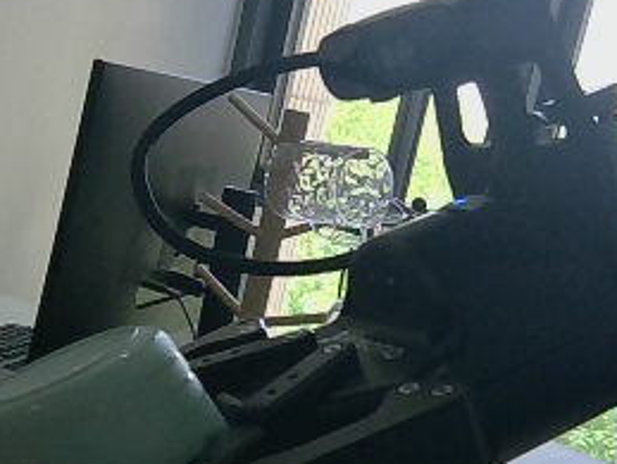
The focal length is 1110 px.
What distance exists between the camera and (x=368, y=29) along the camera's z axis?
311 millimetres

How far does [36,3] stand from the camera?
247.1cm

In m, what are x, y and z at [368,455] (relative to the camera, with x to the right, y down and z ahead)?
(0.014, 0.052, 0.255)

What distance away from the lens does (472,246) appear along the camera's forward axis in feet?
0.995

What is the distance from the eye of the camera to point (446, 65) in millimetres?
310

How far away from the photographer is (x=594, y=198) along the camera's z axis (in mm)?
307

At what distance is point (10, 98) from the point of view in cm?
248.1

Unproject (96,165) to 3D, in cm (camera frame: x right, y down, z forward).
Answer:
(-20.8, -6.5, 108.3)

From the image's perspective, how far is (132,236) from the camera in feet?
3.921

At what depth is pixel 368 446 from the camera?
25.5 cm

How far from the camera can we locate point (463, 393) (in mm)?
268
